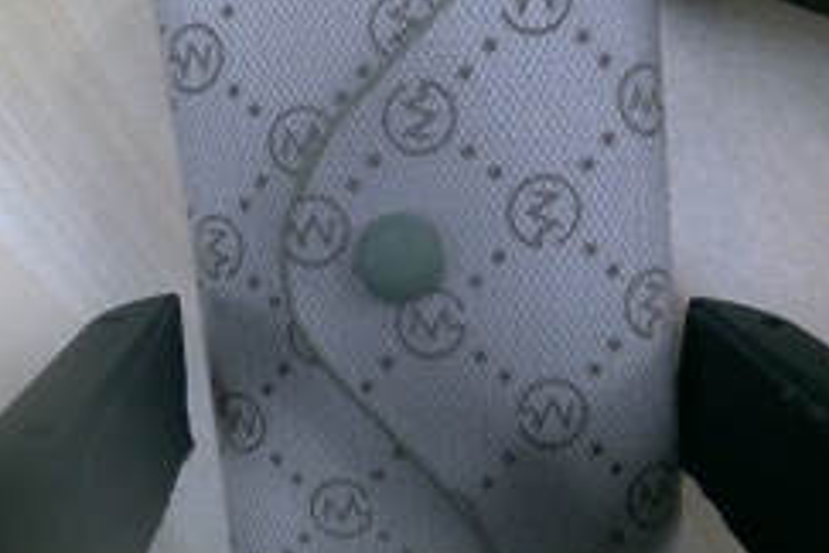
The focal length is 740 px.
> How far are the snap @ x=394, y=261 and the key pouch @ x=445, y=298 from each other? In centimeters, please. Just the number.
0.8
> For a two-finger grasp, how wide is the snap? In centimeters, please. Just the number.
1.0
